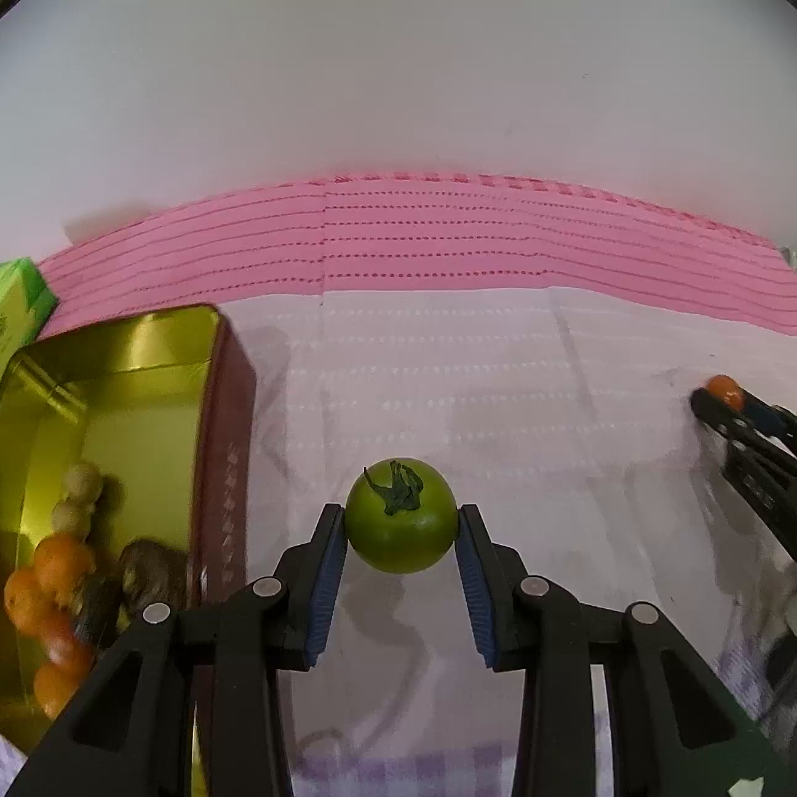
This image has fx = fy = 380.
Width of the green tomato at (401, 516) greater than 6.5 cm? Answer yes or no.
no
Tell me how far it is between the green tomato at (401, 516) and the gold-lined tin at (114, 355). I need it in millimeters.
194 mm
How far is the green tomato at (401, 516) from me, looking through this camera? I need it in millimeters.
107 mm
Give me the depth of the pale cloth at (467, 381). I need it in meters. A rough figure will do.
0.20 m
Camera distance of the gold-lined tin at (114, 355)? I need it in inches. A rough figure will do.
7 in
